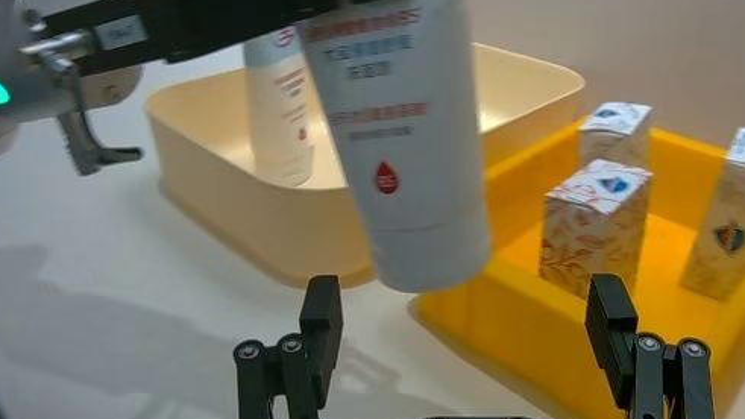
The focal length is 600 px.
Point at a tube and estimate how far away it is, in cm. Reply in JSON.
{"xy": [272, 56], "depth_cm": 45.7}
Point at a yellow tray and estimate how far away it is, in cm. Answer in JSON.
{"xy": [509, 315], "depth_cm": 31.4}
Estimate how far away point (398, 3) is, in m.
0.186
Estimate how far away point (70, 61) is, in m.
0.200
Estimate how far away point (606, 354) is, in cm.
15.4
